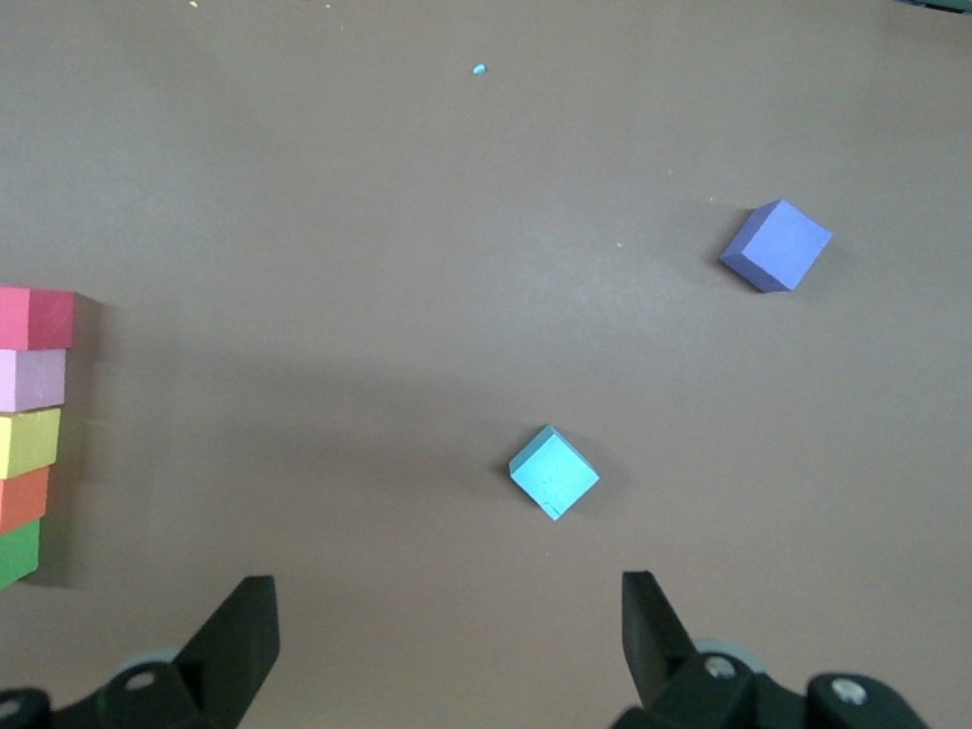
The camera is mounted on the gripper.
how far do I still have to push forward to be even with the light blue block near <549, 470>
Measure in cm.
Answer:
38.3 cm
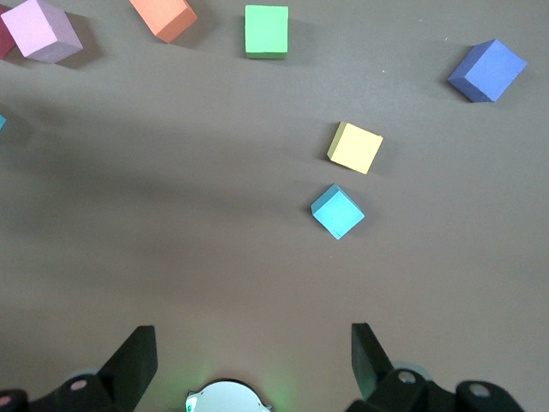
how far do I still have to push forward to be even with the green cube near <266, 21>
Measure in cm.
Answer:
33.0 cm
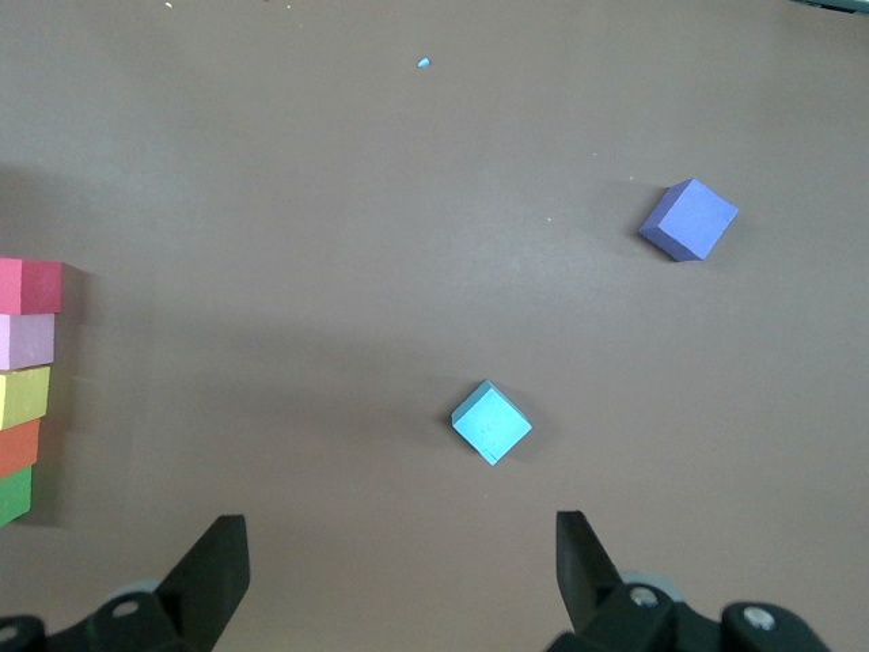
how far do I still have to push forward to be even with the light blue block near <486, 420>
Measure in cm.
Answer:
38.4 cm
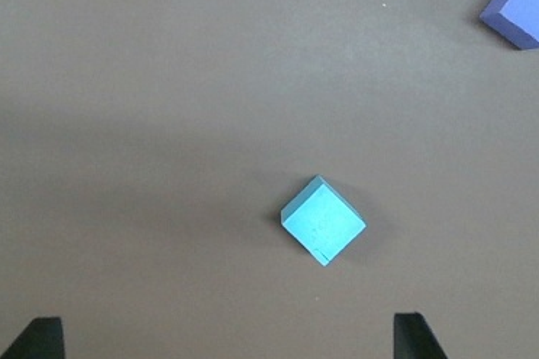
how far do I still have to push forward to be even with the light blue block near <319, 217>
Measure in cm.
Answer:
38.6 cm
